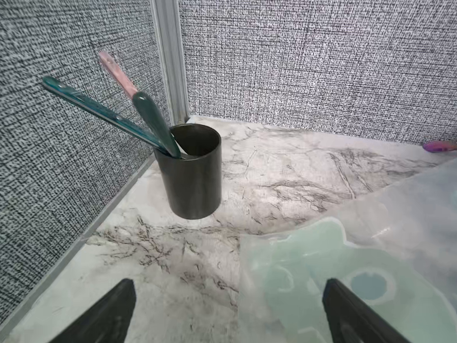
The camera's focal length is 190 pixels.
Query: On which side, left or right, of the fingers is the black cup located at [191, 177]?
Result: left
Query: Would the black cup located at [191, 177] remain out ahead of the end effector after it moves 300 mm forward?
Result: no
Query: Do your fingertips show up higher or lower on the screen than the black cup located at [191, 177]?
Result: lower
